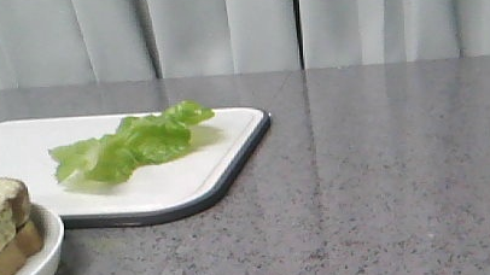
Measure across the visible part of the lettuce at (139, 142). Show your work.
Real size ≈ 13.4 cm
Opposite edges: (57, 178), (212, 111)
Size in the image = √((212 - 57)² + (178 - 111)²) = 169 px
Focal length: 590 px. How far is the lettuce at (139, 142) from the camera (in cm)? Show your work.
Depth = focal length · real size / size in the image = 590 · 13.4 / 169 = 46.8 cm
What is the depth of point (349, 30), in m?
0.755
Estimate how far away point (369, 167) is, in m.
0.440
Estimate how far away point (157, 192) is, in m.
0.416
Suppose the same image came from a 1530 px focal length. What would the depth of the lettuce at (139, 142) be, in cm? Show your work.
Depth = focal length · real size / size in the image = 1530 · 13.4 / 169 = 121.3 cm
